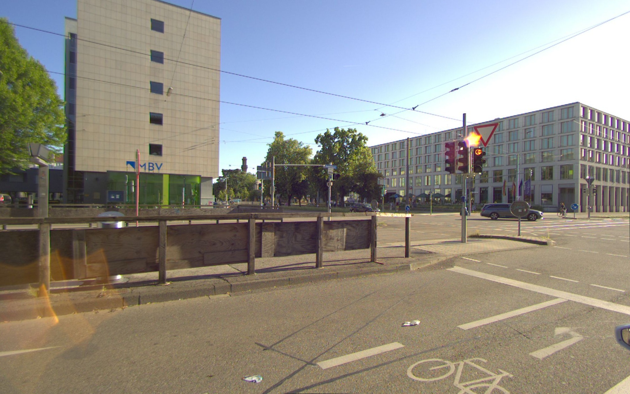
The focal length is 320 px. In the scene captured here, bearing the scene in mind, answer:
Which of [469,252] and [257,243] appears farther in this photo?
[469,252]

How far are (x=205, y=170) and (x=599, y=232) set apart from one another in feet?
117

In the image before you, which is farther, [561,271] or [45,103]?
[45,103]

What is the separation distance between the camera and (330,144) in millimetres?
72959

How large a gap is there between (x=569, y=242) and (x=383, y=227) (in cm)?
792

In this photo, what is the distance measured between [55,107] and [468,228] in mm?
33456

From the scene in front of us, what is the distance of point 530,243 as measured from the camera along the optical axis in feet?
36.3

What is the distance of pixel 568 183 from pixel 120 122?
277 feet

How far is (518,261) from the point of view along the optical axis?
8.07m

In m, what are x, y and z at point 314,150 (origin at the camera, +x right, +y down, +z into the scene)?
(-0.69, -10.62, 72.56)

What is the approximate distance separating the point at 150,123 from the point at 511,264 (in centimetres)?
3729

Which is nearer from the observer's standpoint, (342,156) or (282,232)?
(282,232)

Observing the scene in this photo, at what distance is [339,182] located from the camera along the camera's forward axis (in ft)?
206

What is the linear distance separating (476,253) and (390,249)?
7.53 ft

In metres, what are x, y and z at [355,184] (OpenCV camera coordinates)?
(7.17, -2.76, 61.02)

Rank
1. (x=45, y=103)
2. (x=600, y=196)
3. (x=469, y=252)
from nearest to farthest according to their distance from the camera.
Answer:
(x=469, y=252) → (x=45, y=103) → (x=600, y=196)

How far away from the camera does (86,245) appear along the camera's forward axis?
459 cm

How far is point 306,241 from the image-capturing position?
6437 millimetres

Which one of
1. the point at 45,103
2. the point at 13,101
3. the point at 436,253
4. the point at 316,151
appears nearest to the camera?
the point at 436,253

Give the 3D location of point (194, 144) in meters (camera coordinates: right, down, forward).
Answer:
(-14.37, -6.16, 37.83)

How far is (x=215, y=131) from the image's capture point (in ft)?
128

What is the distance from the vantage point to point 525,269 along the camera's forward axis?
6994mm

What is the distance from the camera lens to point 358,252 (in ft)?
26.7
